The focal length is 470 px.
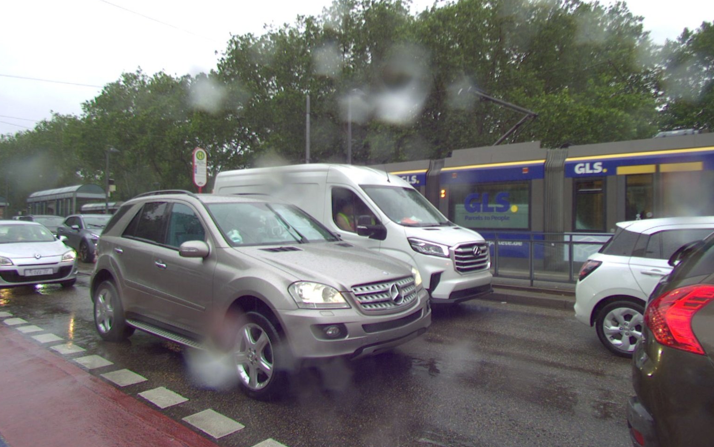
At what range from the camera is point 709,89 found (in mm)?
45686

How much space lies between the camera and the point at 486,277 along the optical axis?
23.0ft

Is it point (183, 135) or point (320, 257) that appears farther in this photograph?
point (183, 135)

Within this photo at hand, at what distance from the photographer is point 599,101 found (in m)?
30.7

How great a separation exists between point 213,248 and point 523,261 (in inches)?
364

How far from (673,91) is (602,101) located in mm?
18184

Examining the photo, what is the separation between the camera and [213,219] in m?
4.49

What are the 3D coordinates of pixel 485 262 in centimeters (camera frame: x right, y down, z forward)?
(193, 56, 701)

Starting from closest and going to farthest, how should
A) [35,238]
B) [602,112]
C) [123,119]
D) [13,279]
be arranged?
[13,279] → [35,238] → [602,112] → [123,119]

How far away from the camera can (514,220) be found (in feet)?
38.9

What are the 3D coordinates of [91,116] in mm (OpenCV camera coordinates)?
(-41260, -16197, 71854)

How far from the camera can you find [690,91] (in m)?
40.8

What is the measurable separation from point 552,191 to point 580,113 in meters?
21.6

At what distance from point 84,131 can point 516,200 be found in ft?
204

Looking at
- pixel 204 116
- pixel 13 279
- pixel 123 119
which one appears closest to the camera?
pixel 13 279

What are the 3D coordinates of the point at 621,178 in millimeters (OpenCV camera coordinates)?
(6976, -1155, 12291)

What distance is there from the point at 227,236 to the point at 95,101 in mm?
82352

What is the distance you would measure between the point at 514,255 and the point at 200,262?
30.6 ft

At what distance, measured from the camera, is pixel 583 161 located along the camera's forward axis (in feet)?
35.5

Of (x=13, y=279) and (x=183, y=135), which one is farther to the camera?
(x=183, y=135)

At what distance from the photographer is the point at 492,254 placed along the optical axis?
7.44 meters

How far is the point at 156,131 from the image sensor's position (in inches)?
2020

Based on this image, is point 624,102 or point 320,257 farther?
point 624,102
